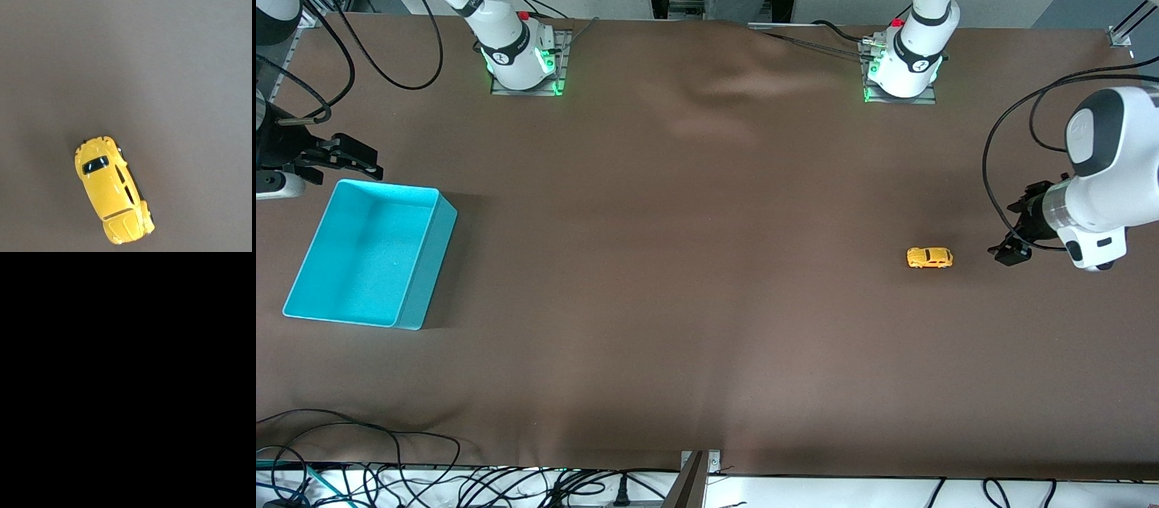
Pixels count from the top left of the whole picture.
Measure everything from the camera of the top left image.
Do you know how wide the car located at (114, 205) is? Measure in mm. 46
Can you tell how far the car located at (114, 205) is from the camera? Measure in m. 0.348
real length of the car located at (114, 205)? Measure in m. 0.106
